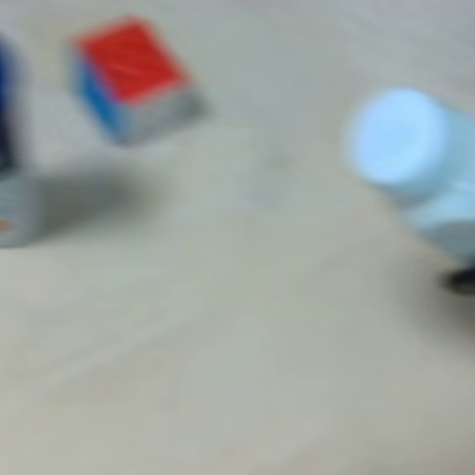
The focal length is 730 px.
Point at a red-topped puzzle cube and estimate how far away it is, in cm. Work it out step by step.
Location: (138, 91)
Edges: (91, 107), (169, 54)
Size in pixels = √((169 - 91)² + (107 - 54)²) = 94 px
Physical size ≈ 6.3 cm
Depth = focal length · physical size / size in pixels = 730 · 6.3 / 94 = 48.9 cm
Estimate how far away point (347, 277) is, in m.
0.49
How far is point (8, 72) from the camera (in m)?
0.33
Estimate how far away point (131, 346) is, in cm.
47.2
